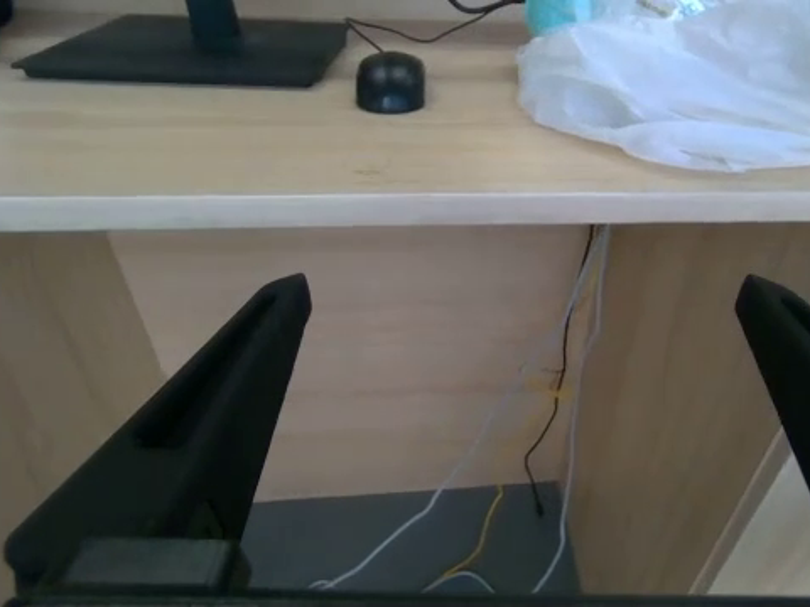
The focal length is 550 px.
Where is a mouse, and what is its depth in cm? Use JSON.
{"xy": [392, 76], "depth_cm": 39.2}
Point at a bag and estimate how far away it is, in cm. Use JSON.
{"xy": [763, 83], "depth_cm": 30.7}
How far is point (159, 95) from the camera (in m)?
0.41
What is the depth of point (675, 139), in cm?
33.1
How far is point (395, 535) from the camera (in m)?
1.14
